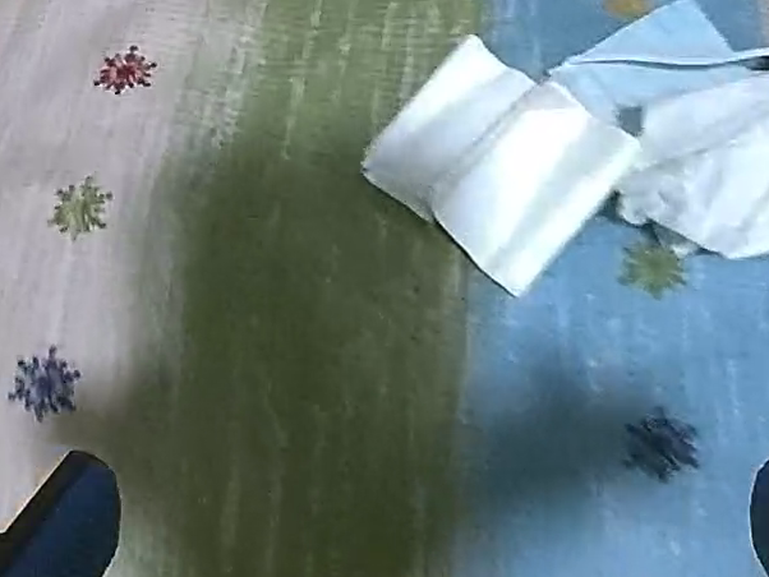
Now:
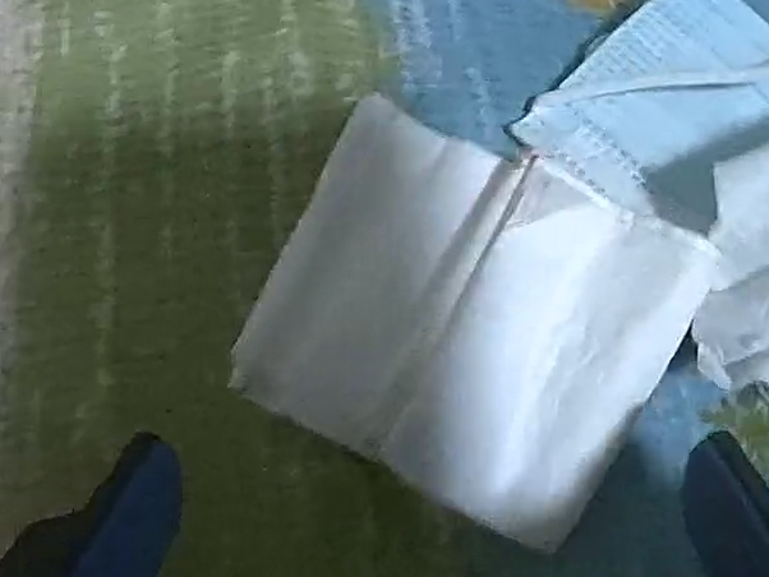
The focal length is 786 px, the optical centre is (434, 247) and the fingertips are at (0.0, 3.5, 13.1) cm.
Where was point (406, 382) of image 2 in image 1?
[453, 185]
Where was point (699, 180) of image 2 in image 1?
[648, 116]
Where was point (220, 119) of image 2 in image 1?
[380, 37]
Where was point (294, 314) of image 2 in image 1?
[401, 143]
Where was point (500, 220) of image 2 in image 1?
[523, 109]
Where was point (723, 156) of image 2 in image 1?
[660, 99]
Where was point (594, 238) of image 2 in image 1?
[573, 126]
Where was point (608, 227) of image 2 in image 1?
[582, 122]
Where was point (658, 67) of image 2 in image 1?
[642, 49]
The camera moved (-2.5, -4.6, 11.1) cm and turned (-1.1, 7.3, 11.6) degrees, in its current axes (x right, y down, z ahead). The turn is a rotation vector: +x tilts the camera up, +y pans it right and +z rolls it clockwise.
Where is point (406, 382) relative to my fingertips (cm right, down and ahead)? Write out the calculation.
In image 1: (453, 185)
Lens distortion: small
With the camera's turn undone = (453, 185) rotated by (1.1, -7.3, -11.6) degrees = (339, 177)
Shift in y = 177 - 382 = -205 px
Pixels from centre = 177 - 247 = -70 px
Depth = (focal length * move down - pixels from centre * move ahead) / shift = (786 * (-4.6) - (-70) * 11.1) / (-205) = (-3615.6 - (-777)) / (-205) = -2838.6 / (-205) = 13.8 cm
Right of the camera = (x - centre x) * depth / focal length = (406 - 434) * 13.8 / 786 = -0.5 cm
Down from the camera = (y - centre y) * depth / focal length = (382 - 247) * 13.8 / 786 = 2.4 cm
From the fingertips = (right, down, depth) - fingertips = (-0.5, 2.4, 13.8) - (0.0, 3.5, 13.1) = (-0.5, -1.1, 0.7) cm
If I closed now, would that point be between the fingertips? maybe
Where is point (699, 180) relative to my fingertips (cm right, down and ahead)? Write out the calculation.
In image 1: (648, 116)
Lens distortion: small
With the camera's turn undone = (648, 116) rotated by (1.1, -7.3, -11.6) degrees = (513, 74)
Shift in x = 513 - 699 = -186 px
Pixels from centre = 513 - 434 = 79 px
Depth = (focal length * move right - pixels from centre * move ahead) / shift = (786 * (-2.5) - 79 * 11.1) / (-186) = (-1965 - 876.9) / (-186) = -2841.9 / (-186) = 15.3 cm
Right of the camera ≈ 5.4 cm
Down from the camera ≈ -1.4 cm
From the fingertips = (right, down, depth) - fingertips = (5.4, -1.4, 15.3) - (0.0, 3.5, 13.1) = (5.4, -4.9, 2.2) cm
If I closed now, would that point be between the fingertips? no
